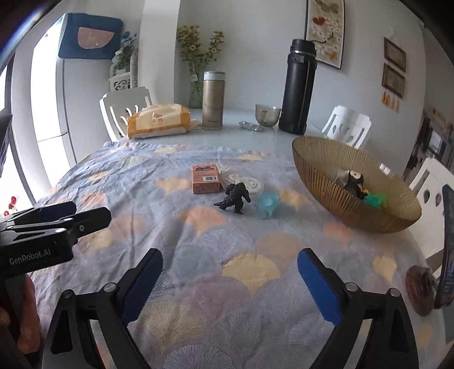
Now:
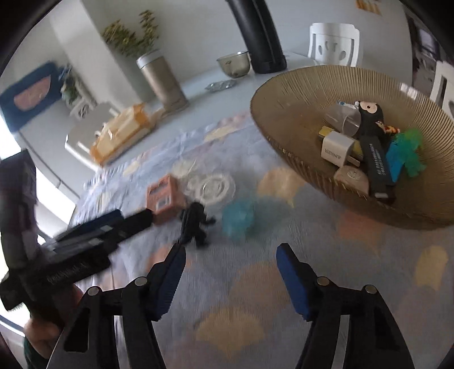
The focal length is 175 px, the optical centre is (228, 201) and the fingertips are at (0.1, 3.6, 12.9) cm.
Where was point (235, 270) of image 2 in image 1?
[260, 232]
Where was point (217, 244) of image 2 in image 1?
[246, 215]
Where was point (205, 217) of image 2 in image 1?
[247, 194]
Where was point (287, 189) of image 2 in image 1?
[295, 202]
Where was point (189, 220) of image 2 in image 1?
[237, 192]
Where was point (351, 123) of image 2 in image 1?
[340, 181]
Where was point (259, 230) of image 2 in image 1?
[277, 215]
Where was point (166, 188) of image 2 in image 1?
[213, 171]
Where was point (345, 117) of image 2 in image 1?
[337, 176]
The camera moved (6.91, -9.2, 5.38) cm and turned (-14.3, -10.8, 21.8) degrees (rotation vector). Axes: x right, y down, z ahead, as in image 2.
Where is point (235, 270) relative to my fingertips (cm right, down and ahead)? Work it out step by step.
In image 1: (260, 232)
Lens distortion: small
Without the rotation = (260, 232) rotated by (14.3, 10.8, -21.8) degrees = (296, 168)
Parallax in y = 168 - 270 = -102 px
Pixels from centre = 168 - 201 = -33 px
Depth = (focal length * move down - pixels from centre * move ahead) / parallax = (175 * (-9.2) - (-33) * 5.38) / (-102) = (-1610 - (-177.54)) / (-102) = -1432.46 / (-102) = 14.0 cm
Right of the camera ≈ 0.6 cm
Down from the camera ≈ 5.8 cm
Offset = (right, down, depth) - fingertips = (0.6, 5.8, 14.0) - (0.1, 3.6, 12.9) = (0.5, 2.2, 1.1) cm
Would the fingertips close on that exact spot? no
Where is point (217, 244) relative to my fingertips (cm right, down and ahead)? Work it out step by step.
In image 1: (246, 215)
Lens distortion: small
Without the rotation = (246, 215) rotated by (14.3, 10.8, -21.8) degrees = (276, 157)
Parallax in y = 157 - 244 = -87 px
Pixels from centre = 157 - 201 = -44 px
Depth = (focal length * move down - pixels from centre * move ahead) / parallax = (175 * (-9.2) - (-44) * 5.38) / (-87) = (-1610 - (-236.72)) / (-87) = -1373.28 / (-87) = 15.8 cm
Right of the camera = (x - centre x) * depth / focal length = (217 - 228) * 15.8 / 175 = -1.0 cm
Down from the camera = (y - centre y) * depth / focal length = (244 - 201) * 15.8 / 175 = 3.9 cm
Offset = (right, down, depth) - fingertips = (-1.0, 3.9, 15.8) - (0.1, 3.6, 12.9) = (-1.1, 0.3, 2.9) cm
Would the fingertips close on that exact spot? no
